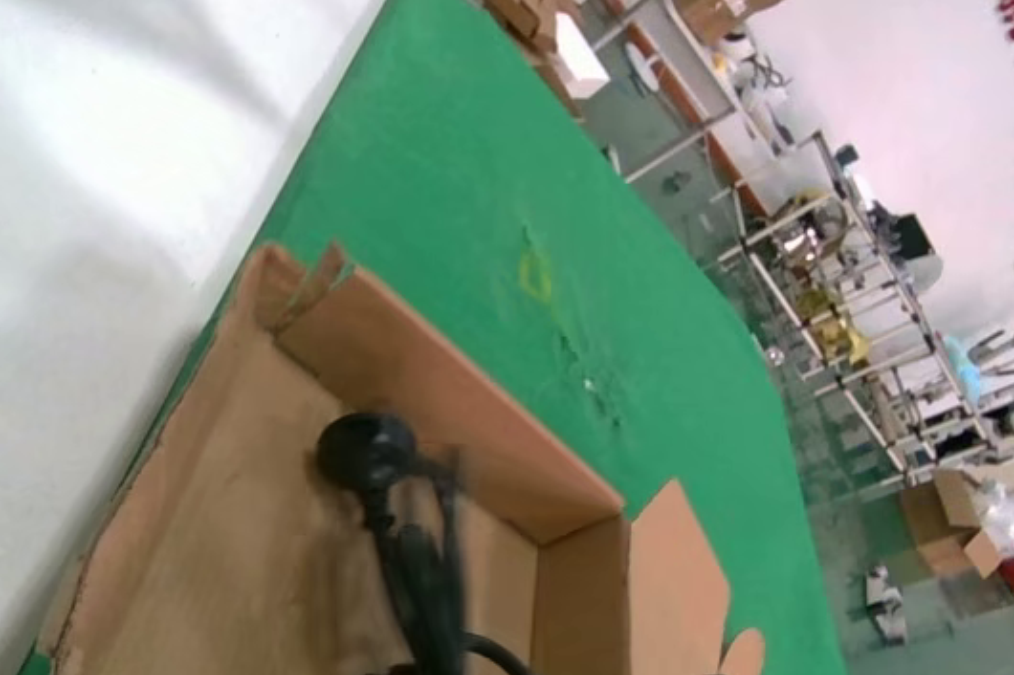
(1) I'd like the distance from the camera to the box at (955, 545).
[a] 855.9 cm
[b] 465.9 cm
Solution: b
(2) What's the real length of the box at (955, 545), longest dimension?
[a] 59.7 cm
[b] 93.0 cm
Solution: a
